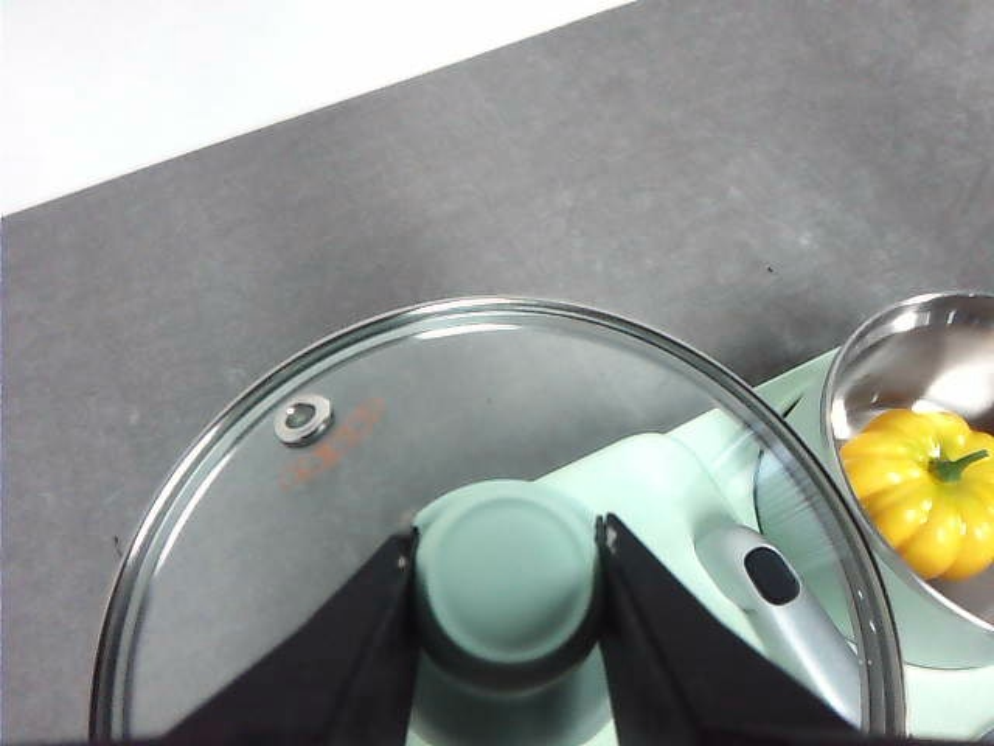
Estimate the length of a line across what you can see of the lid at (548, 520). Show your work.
Real span ≈ 15.5 cm
Edge pixels: (145, 520), (850, 520)
Span in the image = 850 - 145 = 705 px
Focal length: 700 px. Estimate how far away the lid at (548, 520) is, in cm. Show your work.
Depth = focal length × real span / span in the image = 700 × 15.5 / 705 = 15.4 cm
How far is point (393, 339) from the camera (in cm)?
18.1
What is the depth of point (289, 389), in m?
0.172
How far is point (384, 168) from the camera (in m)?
0.541
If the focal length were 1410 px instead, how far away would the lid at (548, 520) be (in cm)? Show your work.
Depth = focal length × real span / span in the image = 1410 × 15.5 / 705 = 31.0 cm
